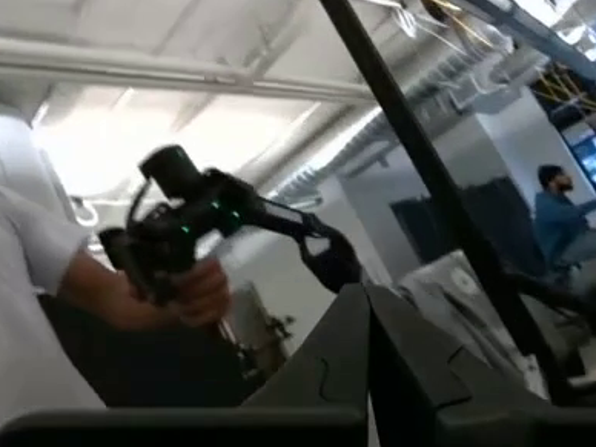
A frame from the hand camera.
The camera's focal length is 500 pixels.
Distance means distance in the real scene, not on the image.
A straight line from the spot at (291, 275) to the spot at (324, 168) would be 4.3 ft long.
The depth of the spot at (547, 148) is 15.7 ft.
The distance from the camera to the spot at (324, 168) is 19.2 ft.
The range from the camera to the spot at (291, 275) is 19.1 ft.
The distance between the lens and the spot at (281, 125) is 16.5 ft.
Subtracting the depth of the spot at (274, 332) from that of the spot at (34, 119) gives -7.6 ft.
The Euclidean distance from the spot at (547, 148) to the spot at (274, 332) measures 11.5 ft.
